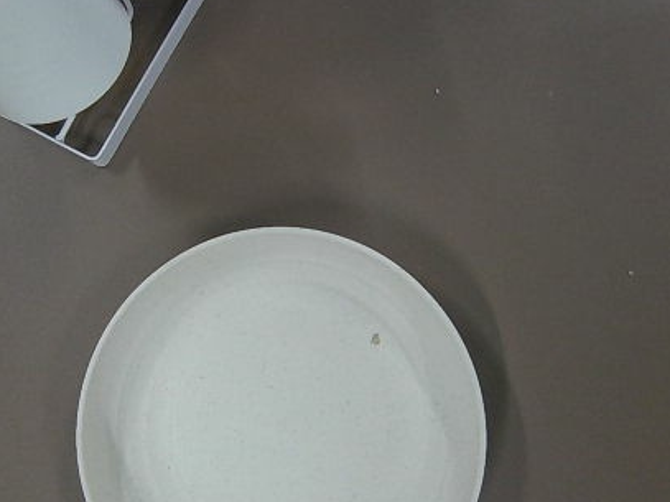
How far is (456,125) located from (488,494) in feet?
0.627

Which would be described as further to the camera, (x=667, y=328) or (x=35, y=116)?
(x=667, y=328)

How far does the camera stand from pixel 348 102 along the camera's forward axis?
41.8cm

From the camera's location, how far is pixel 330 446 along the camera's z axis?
15.30 inches

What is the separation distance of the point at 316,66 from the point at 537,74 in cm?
11.9

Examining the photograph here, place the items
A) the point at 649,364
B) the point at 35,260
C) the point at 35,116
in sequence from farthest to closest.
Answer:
1. the point at 35,260
2. the point at 649,364
3. the point at 35,116

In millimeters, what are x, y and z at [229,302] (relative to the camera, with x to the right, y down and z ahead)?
(-56, 27, 402)

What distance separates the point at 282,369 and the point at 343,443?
49mm

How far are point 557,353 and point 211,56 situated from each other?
245 mm

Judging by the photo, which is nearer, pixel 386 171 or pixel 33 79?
pixel 33 79

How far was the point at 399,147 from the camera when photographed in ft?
1.355

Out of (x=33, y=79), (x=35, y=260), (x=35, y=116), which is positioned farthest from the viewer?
(x=35, y=260)

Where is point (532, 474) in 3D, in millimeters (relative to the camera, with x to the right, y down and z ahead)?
(98, 111, 384)

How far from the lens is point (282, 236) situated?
0.385 m

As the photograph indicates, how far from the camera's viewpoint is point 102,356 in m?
0.380

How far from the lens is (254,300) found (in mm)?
402

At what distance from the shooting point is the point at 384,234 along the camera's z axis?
40.6cm

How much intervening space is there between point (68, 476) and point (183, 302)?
0.359ft

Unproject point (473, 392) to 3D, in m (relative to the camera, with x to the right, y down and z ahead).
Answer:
(0.066, 0.068, 0.370)

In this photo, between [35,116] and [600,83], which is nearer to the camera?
[35,116]

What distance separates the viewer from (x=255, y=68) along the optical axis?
1.391 ft

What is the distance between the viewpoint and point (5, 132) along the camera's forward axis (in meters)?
0.426

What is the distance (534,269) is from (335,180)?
11.4cm
